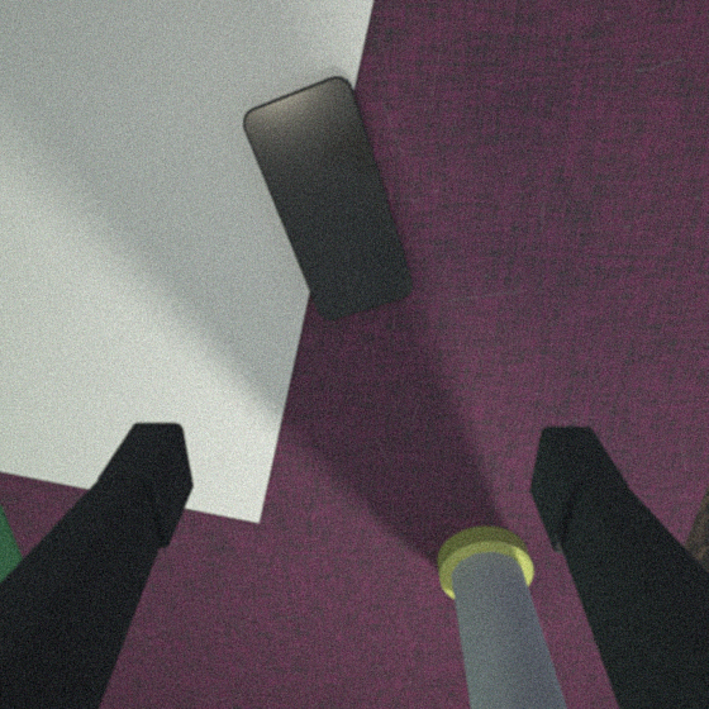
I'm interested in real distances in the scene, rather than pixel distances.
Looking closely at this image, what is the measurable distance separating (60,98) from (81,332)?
0.170m

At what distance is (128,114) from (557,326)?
342 millimetres

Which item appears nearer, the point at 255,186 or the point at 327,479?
the point at 255,186

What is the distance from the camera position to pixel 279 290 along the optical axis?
40.0 cm

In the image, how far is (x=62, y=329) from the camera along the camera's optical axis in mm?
420

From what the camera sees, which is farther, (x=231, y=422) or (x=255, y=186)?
(x=231, y=422)

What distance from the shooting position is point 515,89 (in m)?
0.336

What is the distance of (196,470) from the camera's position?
48.2cm

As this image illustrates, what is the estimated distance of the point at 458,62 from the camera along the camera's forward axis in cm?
33.0

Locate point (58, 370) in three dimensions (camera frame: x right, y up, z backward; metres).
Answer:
(-0.245, -0.013, -0.437)

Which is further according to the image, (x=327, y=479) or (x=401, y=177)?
(x=327, y=479)

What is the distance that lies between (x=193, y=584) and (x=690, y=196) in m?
0.567

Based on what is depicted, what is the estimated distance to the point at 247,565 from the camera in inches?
21.24

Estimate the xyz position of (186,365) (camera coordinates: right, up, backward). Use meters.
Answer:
(-0.138, -0.009, -0.432)

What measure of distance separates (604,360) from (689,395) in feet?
0.272

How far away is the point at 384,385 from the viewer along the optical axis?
43.8cm

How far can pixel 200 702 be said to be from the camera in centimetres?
65.1
